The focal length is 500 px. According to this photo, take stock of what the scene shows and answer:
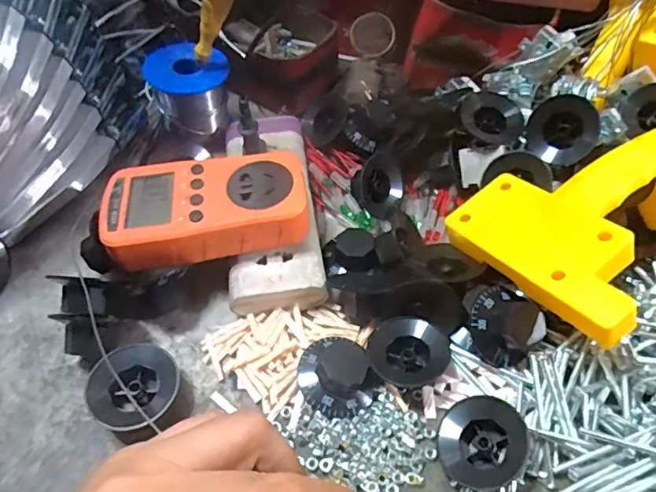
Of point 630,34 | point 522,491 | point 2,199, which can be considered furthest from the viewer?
point 630,34

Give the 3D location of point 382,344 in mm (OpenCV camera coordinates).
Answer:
(34, 61, 307)

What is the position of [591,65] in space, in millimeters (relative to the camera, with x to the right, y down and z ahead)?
(208, -143, 395)

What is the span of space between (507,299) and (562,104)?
152mm

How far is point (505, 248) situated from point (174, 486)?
0.764ft

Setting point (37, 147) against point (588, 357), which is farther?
point (37, 147)

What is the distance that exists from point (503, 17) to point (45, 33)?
38.7 centimetres

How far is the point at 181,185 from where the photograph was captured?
0.322 m

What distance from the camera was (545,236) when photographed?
300 mm

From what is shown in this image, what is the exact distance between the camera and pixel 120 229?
30.5cm

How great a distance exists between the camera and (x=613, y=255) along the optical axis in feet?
0.914

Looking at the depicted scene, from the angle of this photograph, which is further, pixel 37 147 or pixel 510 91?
pixel 510 91

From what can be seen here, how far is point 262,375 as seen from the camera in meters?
0.301

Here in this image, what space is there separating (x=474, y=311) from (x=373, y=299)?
0.062 metres

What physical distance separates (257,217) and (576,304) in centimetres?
18.7

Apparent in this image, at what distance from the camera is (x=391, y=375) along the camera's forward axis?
0.945 feet

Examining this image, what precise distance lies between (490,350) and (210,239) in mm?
189

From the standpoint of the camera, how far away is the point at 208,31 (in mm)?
375

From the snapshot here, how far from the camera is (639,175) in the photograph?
0.319 m

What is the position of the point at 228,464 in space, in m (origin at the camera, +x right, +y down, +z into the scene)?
(-0.033, 0.072, 0.165)

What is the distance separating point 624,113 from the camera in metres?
0.364

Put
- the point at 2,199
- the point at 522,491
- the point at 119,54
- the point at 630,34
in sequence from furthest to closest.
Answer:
1. the point at 119,54
2. the point at 630,34
3. the point at 2,199
4. the point at 522,491

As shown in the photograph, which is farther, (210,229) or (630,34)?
(630,34)
